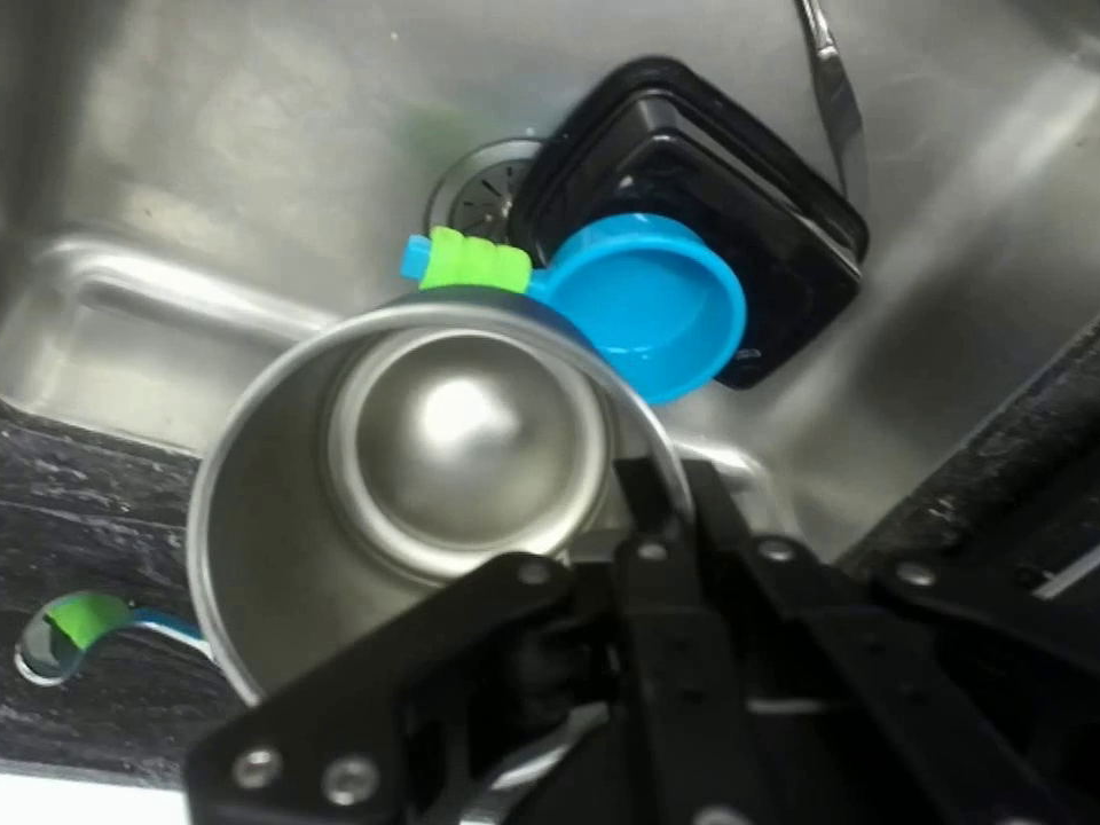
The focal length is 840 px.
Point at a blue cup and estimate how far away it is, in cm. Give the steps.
Location: (645, 309)
Opposite edges: (576, 232), (724, 365)
Span in the image = √((724 − 576)² + (365 − 232)²) = 199 px
Physical span ≈ 11.6 cm
Distance from the camera = focal length × physical span ÷ span in the image = 840 × 11.6 ÷ 199 = 49.0 cm
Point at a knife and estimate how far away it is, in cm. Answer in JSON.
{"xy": [834, 109], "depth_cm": 47.8}
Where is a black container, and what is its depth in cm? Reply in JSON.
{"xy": [760, 218], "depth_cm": 48.1}
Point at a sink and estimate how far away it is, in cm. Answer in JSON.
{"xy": [221, 162], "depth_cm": 46.7}
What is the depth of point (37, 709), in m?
0.483
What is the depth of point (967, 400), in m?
0.524
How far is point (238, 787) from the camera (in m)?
0.081
